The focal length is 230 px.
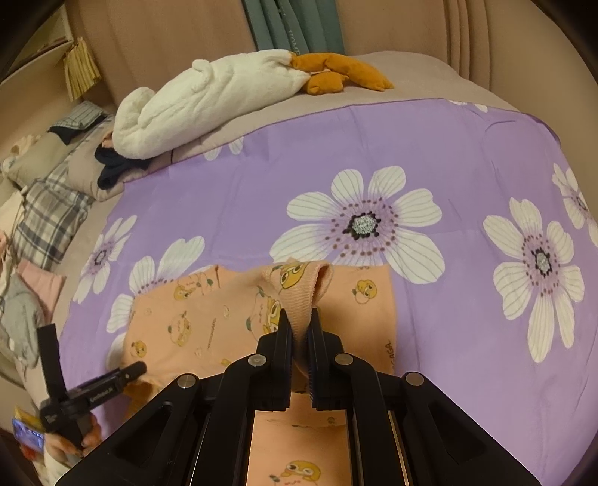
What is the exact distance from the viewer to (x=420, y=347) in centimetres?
19.6

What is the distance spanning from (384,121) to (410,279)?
0.32 meters

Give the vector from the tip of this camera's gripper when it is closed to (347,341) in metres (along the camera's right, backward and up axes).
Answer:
(0.046, -0.080, -0.045)

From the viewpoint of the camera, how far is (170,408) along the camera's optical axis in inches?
2.10

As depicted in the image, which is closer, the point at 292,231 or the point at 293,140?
the point at 292,231

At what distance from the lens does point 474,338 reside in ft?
0.59

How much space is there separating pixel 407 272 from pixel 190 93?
555 millimetres

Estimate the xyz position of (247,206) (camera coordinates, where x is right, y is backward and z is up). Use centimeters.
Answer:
(-8.4, -37.4, 8.6)

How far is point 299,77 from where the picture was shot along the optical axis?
48.0 cm

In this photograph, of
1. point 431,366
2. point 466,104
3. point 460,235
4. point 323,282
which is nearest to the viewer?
point 323,282

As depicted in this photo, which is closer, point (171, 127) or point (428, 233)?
point (428, 233)

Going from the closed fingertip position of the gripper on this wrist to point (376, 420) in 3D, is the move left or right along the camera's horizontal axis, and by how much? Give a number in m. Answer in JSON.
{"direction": "right", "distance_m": 0.020}

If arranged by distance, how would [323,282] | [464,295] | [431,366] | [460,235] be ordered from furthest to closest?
[460,235]
[464,295]
[431,366]
[323,282]

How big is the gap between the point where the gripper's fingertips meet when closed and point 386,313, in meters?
0.13

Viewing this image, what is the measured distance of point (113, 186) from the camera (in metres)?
0.58

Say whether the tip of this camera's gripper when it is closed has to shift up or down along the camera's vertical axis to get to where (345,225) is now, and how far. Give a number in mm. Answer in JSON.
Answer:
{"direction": "up", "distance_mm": 79}

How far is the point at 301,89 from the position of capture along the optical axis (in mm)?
525

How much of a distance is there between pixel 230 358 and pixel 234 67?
0.61 m

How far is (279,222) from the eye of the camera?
1.107ft

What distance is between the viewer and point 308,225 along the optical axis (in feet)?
1.05

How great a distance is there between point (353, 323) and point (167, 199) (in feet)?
1.56

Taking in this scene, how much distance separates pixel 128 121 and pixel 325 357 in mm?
665

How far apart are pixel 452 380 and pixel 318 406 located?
0.624ft

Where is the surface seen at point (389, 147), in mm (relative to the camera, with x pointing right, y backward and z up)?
(168, -368, 202)

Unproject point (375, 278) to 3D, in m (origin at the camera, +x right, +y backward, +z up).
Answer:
(0.084, -0.240, -0.023)

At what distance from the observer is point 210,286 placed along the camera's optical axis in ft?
0.96

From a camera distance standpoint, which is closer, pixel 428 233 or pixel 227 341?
pixel 227 341
